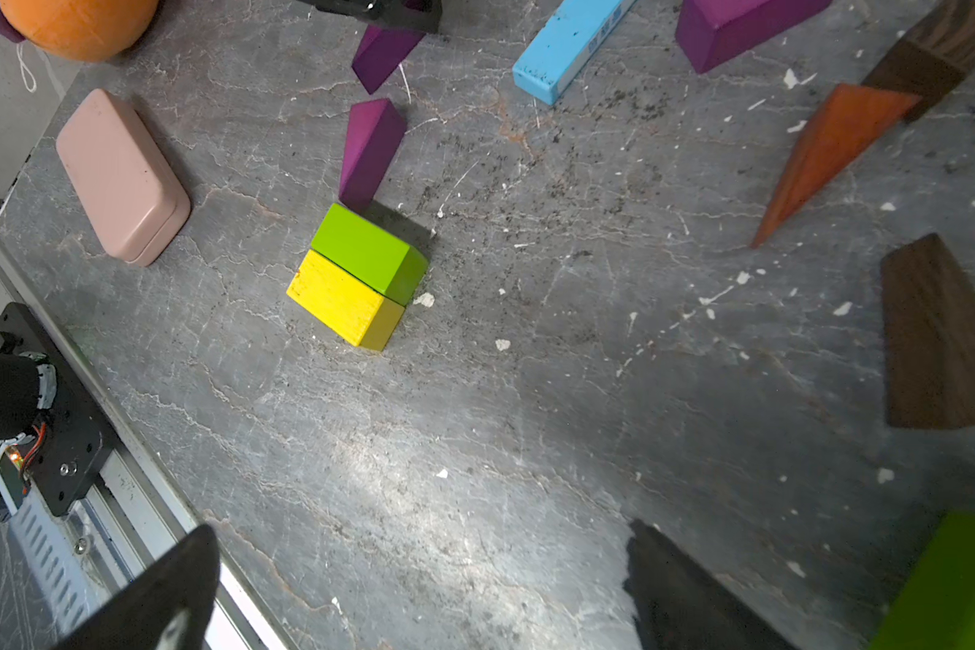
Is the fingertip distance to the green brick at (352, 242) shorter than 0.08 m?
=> No
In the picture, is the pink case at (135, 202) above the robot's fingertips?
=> Yes
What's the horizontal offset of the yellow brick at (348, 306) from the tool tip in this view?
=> Left: 0.047 m
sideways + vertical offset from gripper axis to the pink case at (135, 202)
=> Left: 0.225 m / up: 0.016 m
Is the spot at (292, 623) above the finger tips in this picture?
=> No
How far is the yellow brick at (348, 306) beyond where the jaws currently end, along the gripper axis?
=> 0.140 m
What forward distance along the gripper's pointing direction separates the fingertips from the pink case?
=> 0.247 m
